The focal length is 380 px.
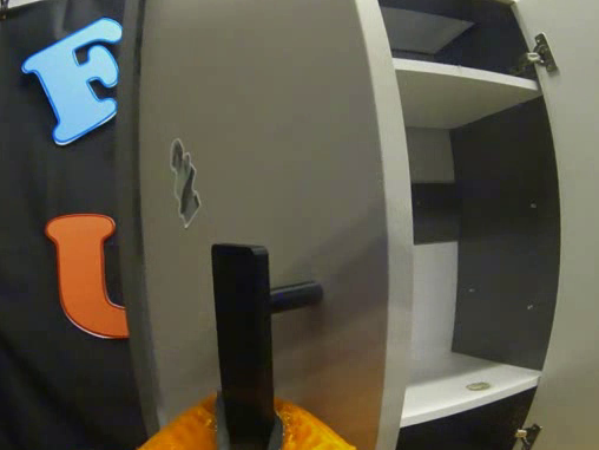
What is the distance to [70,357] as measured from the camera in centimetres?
69.2

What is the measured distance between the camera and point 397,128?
125 millimetres

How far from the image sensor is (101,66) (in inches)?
28.48

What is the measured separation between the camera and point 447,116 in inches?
21.31

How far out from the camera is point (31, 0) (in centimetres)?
68.5

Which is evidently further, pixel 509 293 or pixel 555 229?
pixel 509 293

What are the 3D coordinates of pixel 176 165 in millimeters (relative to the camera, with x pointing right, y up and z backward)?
(-82, 46, -241)

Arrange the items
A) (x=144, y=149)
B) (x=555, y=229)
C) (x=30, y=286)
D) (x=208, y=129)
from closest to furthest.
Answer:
1. (x=208, y=129)
2. (x=144, y=149)
3. (x=555, y=229)
4. (x=30, y=286)

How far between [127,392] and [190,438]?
81.1 cm

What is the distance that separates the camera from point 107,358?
2.361 ft

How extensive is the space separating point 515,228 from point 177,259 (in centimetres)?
47.2

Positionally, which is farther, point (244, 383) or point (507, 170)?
point (507, 170)

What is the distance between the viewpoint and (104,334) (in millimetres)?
720

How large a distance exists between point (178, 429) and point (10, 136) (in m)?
0.896

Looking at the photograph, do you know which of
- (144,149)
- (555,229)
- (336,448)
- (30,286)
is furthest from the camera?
(30,286)

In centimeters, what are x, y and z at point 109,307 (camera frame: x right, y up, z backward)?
(-41.0, -20.6, -72.7)

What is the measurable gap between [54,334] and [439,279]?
82.4 centimetres

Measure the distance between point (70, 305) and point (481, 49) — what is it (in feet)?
3.182

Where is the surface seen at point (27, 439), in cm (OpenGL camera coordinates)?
(-67.9, -64.0, -63.3)

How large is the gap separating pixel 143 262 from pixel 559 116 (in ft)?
1.625

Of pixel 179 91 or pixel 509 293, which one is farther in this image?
pixel 509 293

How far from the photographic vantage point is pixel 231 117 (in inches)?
7.46

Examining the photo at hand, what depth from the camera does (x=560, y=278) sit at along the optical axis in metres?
0.391
